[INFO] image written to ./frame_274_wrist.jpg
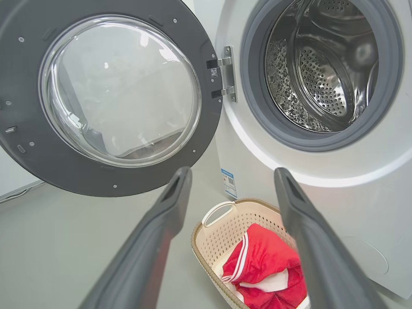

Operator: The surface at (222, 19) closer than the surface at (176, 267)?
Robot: yes
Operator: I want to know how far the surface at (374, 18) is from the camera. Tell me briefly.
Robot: I'd say 11.7 in.
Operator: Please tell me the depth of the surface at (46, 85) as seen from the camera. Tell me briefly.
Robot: About 15.4 in from the camera.
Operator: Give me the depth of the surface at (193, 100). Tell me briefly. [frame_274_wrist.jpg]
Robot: Maybe 20.6 in.
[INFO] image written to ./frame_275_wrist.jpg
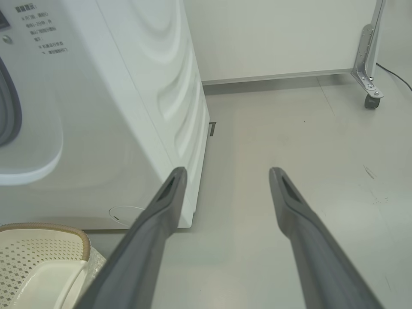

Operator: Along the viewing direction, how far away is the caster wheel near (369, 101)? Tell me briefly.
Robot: It's roughly 28.7 in from the lens.
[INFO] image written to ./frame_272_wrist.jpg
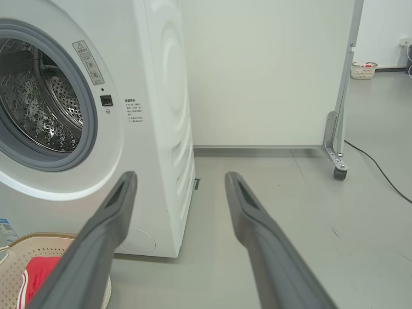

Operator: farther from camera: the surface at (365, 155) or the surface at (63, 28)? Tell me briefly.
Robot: The surface at (365, 155) is deeper.
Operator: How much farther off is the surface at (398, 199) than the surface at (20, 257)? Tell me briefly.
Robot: The surface at (398, 199) is 15.1 in farther back.
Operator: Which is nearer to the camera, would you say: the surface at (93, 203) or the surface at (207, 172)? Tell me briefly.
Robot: The surface at (93, 203) is closer to the camera.
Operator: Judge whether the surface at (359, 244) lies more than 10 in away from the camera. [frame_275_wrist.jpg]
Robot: yes
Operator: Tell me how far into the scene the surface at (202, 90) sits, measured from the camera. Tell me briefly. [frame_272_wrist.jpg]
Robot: Close to 42.0 in.
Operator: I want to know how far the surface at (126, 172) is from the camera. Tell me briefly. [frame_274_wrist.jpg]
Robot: 19.8 in.
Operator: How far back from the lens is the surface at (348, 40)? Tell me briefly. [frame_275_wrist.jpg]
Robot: About 30.1 in.
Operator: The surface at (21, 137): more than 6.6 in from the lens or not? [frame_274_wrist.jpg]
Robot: yes
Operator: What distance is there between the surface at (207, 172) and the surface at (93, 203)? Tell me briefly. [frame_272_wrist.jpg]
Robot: Around 25.5 in.
